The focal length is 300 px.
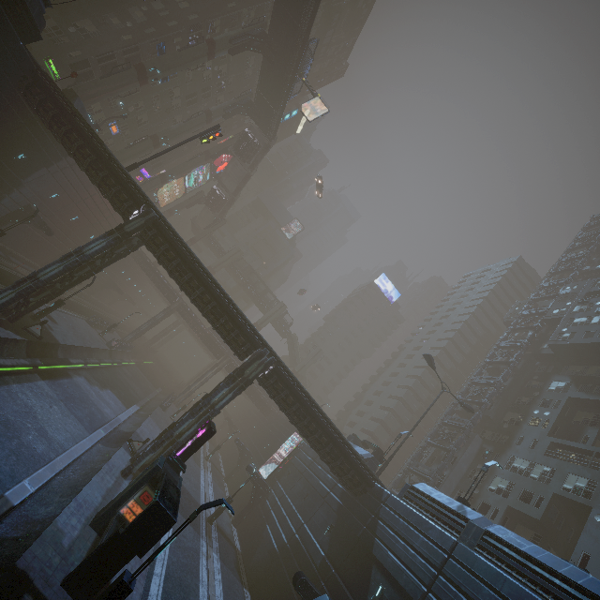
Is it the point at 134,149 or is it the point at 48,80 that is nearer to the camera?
the point at 48,80

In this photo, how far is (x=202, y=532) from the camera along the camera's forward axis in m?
23.2

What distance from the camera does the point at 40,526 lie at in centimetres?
1155

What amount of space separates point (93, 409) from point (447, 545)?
89.3 ft

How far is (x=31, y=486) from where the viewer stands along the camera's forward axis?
12586mm

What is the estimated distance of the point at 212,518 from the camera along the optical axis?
1012 inches

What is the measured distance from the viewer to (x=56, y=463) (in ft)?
49.2

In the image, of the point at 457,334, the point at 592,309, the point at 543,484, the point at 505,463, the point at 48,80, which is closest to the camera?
the point at 48,80

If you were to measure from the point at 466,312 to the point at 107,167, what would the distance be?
72.4m

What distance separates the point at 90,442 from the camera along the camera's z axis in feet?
63.4

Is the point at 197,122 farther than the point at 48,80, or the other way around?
the point at 197,122

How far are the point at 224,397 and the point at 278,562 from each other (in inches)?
524

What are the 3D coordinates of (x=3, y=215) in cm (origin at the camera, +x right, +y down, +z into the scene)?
(-2927, -837, 2959)

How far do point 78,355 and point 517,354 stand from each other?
5453cm

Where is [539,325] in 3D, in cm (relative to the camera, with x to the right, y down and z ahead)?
(3578, 385, 4481)

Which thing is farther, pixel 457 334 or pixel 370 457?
pixel 457 334

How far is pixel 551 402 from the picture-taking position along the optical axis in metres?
35.8

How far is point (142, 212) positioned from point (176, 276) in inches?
211

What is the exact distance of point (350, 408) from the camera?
6888cm

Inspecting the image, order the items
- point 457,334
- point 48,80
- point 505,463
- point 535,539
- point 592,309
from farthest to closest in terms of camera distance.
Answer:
point 457,334 → point 592,309 → point 505,463 → point 535,539 → point 48,80

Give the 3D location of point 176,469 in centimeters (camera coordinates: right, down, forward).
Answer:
(-654, 897, 1591)

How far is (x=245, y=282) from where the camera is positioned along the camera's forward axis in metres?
71.8

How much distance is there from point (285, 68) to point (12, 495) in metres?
47.0
